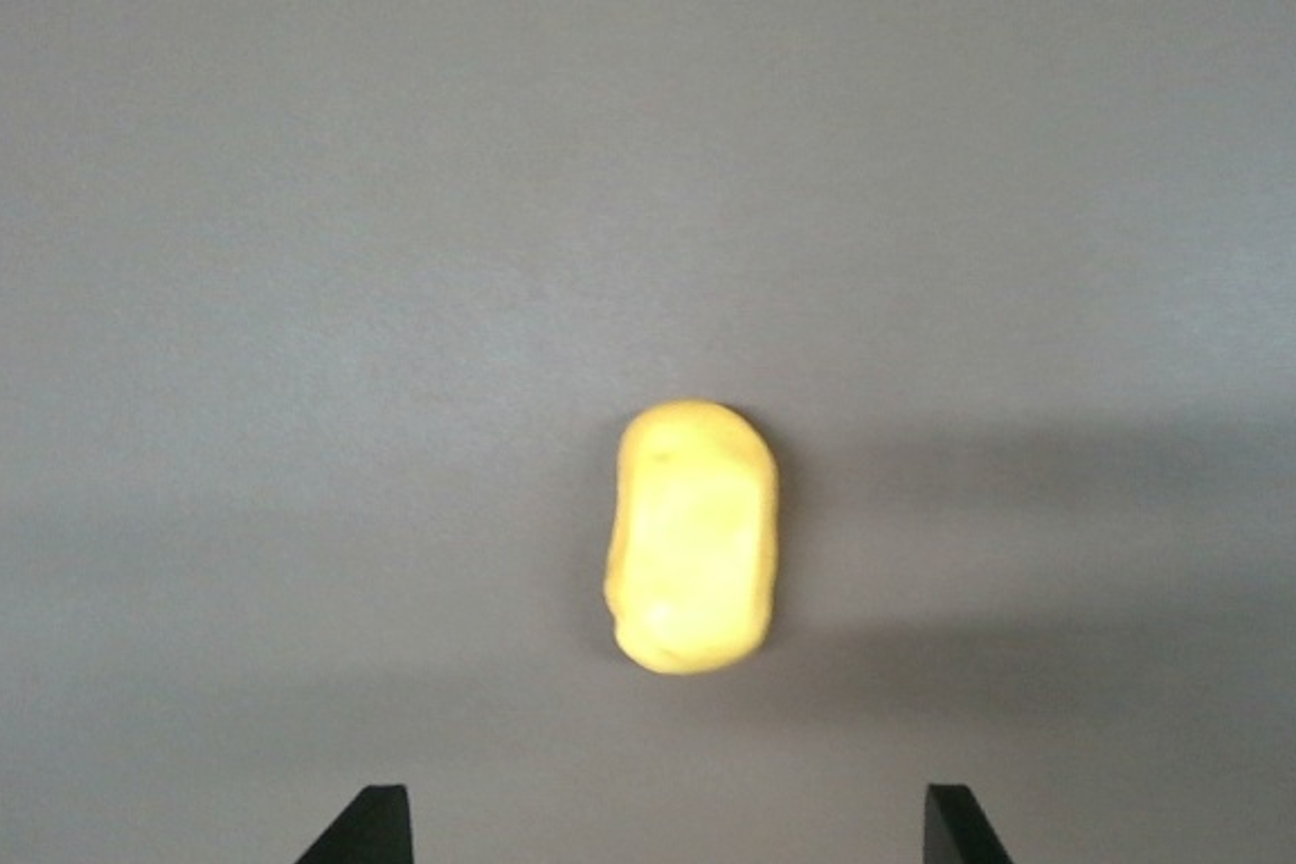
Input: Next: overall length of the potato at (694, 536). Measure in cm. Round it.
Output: Around 9 centimeters long.
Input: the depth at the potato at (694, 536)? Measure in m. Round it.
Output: The potato at (694, 536) sits about 0.28 meters away.
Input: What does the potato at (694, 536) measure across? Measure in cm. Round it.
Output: 5 centimeters wide.
